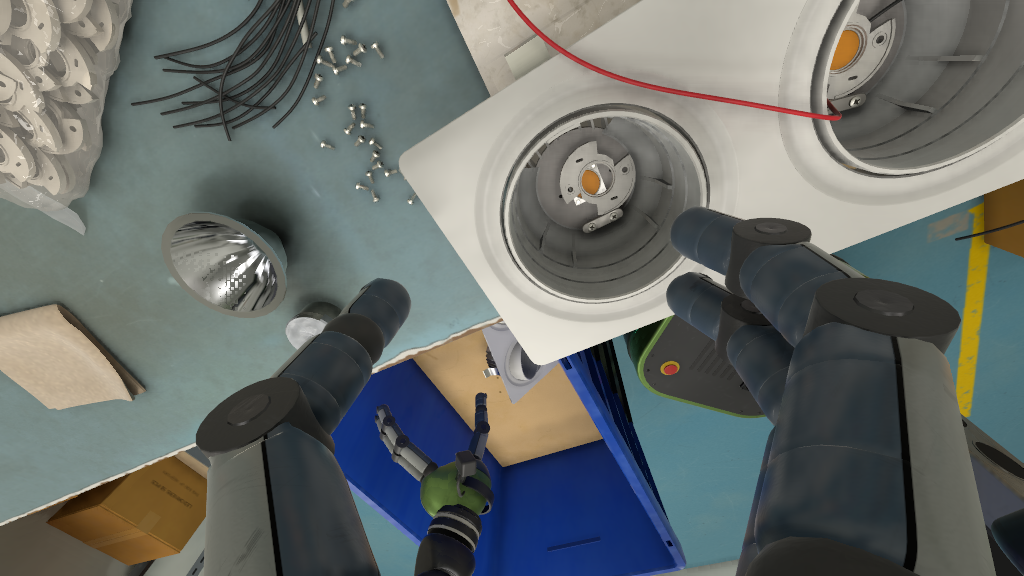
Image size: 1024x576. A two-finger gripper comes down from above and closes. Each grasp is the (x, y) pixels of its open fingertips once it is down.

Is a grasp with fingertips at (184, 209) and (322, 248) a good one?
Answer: Yes

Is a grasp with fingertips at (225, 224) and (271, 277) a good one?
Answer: No

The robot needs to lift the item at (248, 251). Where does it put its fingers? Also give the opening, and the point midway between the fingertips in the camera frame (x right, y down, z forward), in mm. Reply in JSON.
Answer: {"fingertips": [[200, 191], [304, 298]], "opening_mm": 90, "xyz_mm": [-175, -27, 254]}

